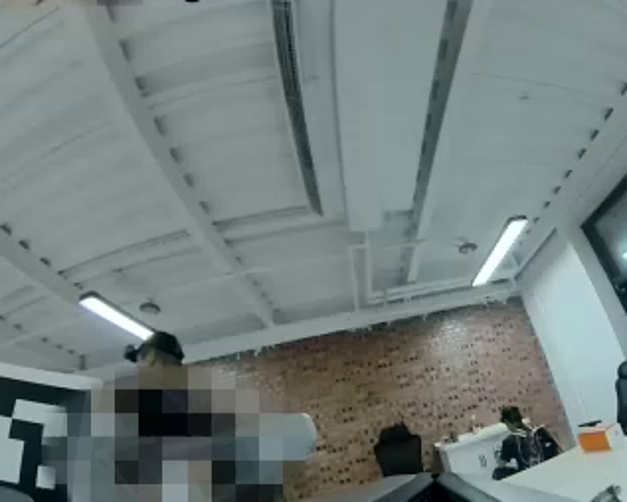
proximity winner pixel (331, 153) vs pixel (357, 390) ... pixel (331, 153)
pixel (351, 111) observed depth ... 1.55 m
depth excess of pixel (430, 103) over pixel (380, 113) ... 0.28 m
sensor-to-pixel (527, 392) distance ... 2.63 m
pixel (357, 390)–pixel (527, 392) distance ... 2.12 m
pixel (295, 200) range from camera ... 2.48 m
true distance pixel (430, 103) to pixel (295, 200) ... 1.20 m
